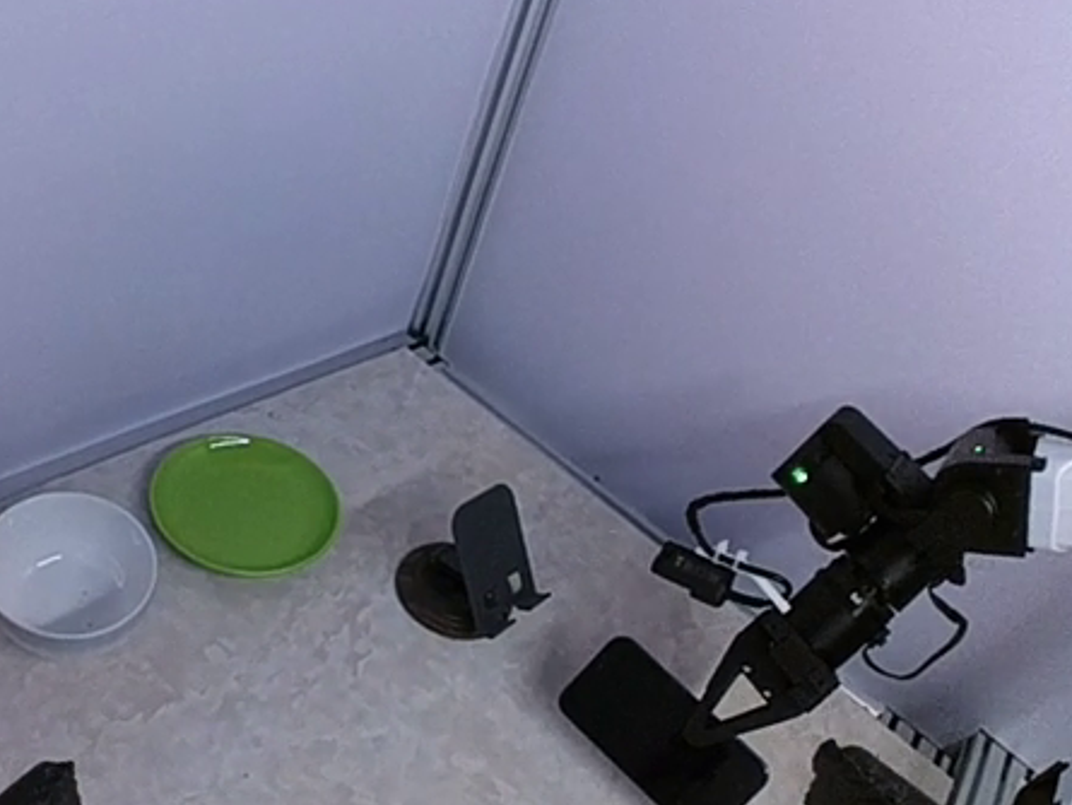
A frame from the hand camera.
### Could the gripper sweep through the whole right half of the photo and hit the green plate near [246, 504]?
no

### Which way does the white bowl near [63, 560] travel if it's shoved outward, away from the photo's middle, right or left?
left

### To drag the white bowl near [63, 560] away from the centre of the photo, which way should it be pulled, right or left?
left

